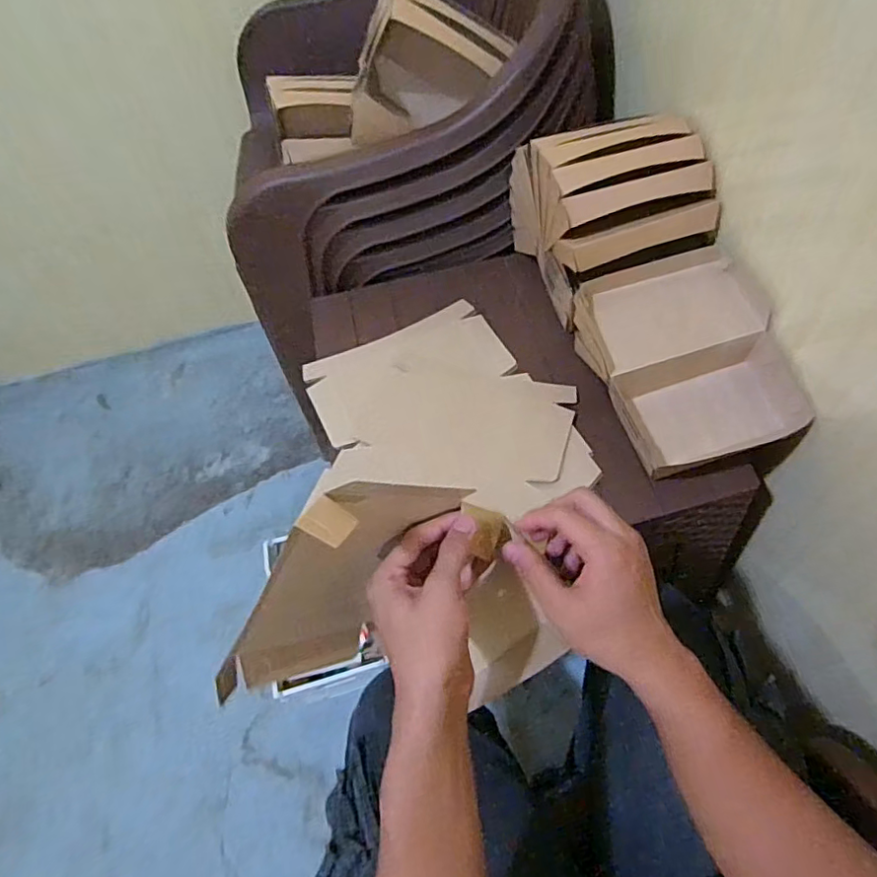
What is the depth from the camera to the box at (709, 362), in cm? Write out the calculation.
Opposite edges: (643, 264), (727, 458)
Real span across the view ≈ 24.3 cm
Span in the image = √((727 − 643)² + (458 − 264)²) = 211 px
Focal length ≈ 570 px
Distance from the camera = focal length × real span / span in the image = 570 × 24.3 / 211 = 65.6 cm
